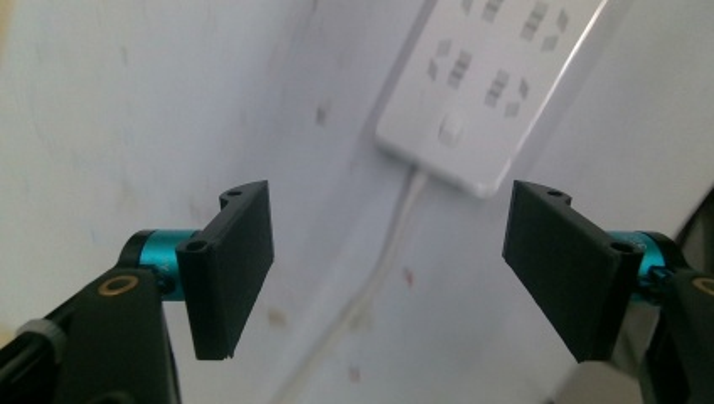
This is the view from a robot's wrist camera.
[request] Which one is less deep in the scene, the spot at 607,130 or the spot at 41,167?
[reply] spot at 607,130
[request] More than 5 cm between the camera and the spot at 543,281?
[reply] yes
[request] What distance is the spot at 364,285 from the camera at (cm)? A rough figure will do. Just the number.
[reply] 28
[request] depth of the spot at 243,175
Measure in cm. A rough figure will do. Just the number.
[reply] 28
[request] i need the depth for the spot at 575,202
Measure in cm. A rough figure will do. Just the number.
[reply] 25
[request] Give the 3D distance separating the spot at 364,285 and the spot at 543,281. Measure in cm. A rough figure will do. Just the number.
[reply] 20
[request] Estimate depth: the spot at 53,244. Measure in cm. A rough figure will do. Just the number.
[reply] 31
